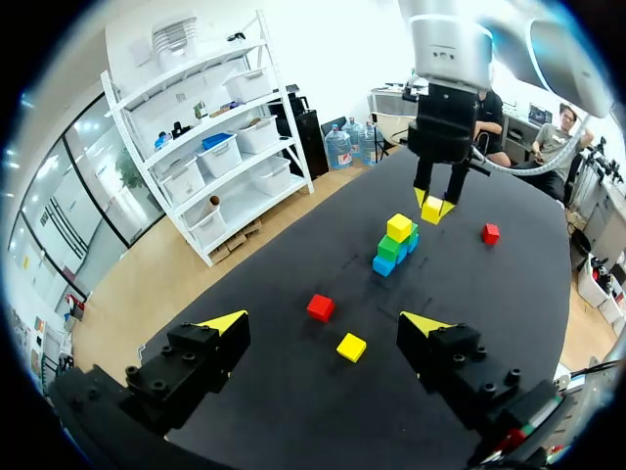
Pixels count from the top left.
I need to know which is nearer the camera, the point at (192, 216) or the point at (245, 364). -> the point at (245, 364)
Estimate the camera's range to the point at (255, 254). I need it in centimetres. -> approx. 45.0 cm
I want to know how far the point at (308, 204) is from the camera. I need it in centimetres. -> approx. 178.4 cm
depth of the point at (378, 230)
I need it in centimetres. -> approx. 43.0 cm
